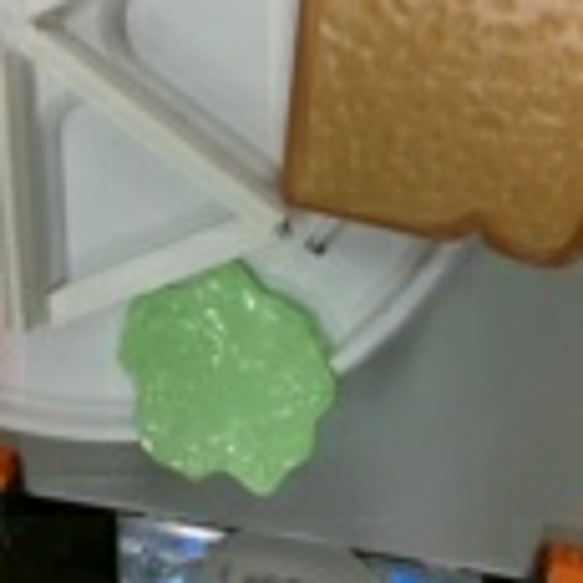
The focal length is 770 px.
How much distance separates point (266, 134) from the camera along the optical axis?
214 mm

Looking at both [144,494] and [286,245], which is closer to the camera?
[286,245]

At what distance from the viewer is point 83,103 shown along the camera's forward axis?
22.4 centimetres

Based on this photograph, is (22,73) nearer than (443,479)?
Yes

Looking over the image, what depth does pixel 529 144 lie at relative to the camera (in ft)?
0.59

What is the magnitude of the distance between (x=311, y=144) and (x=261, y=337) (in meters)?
0.06

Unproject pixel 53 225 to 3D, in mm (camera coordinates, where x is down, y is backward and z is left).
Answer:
(-20, -239, 73)

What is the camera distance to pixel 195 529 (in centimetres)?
53.3

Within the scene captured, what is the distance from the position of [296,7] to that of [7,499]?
31.4cm

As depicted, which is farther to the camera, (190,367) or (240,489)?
(240,489)

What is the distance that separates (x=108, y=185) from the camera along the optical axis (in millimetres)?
233

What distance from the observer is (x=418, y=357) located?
0.33 metres

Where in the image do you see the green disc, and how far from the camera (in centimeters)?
(230, 377), 24.0 centimeters

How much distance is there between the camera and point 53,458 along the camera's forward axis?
0.39m

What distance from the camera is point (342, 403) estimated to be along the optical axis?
34.9cm

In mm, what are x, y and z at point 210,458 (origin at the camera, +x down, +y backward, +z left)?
(54, -248, 26)

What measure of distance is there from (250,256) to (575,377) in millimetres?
166

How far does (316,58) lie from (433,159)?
3.8cm

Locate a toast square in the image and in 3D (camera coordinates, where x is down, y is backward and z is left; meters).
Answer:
(448, 119), at (-0.042, -0.186, -0.038)
